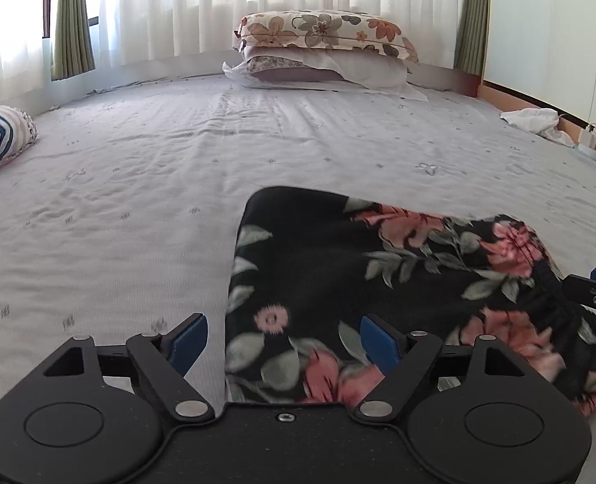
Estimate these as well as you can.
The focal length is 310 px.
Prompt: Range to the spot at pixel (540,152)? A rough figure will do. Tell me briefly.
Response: Maybe 70 centimeters.

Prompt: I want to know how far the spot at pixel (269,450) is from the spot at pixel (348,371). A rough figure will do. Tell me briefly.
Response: ~14 centimeters

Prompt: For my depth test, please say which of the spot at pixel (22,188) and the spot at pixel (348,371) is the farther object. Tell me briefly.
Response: Probably the spot at pixel (22,188).

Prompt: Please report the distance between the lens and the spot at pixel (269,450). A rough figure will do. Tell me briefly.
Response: It's about 5 centimeters away.

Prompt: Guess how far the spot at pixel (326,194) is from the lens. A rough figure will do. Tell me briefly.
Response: I'd estimate 29 centimeters.

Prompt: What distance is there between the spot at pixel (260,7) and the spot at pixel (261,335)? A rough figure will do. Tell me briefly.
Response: Straight line: 164 centimeters.

